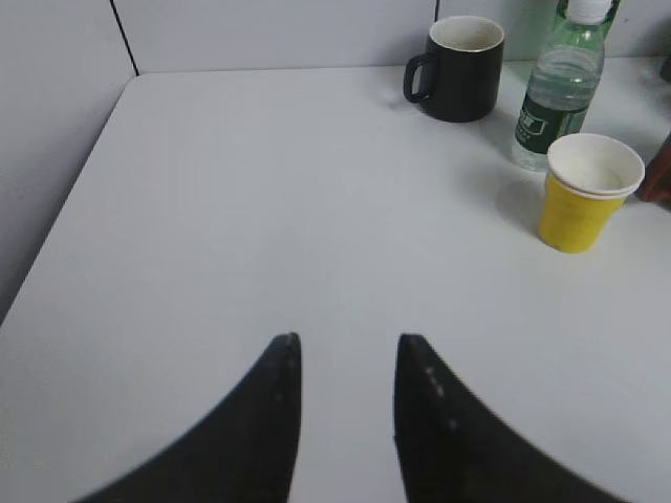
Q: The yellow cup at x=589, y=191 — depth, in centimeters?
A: roughly 39.4 centimeters
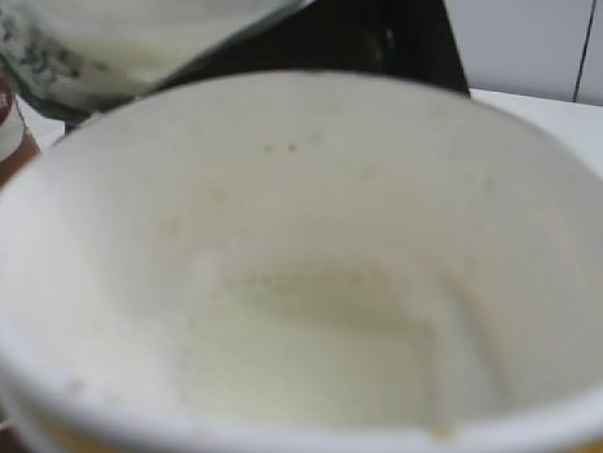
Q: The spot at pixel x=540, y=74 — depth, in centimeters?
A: roughly 66.5 centimeters
